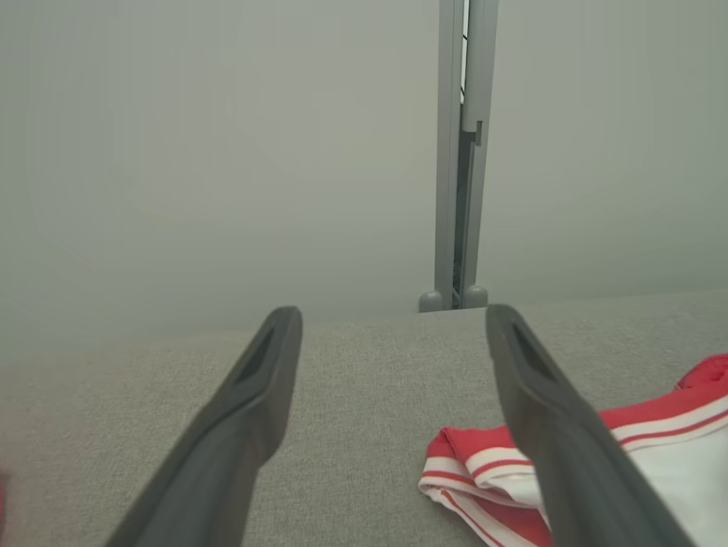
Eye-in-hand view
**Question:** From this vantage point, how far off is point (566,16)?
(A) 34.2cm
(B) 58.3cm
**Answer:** (B)

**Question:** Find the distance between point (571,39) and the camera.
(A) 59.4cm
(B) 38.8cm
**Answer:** (A)

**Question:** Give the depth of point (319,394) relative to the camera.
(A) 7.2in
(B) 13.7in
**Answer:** (B)

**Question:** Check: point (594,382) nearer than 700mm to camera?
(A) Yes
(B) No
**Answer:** (A)

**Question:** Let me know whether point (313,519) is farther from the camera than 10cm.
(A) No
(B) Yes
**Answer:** (B)

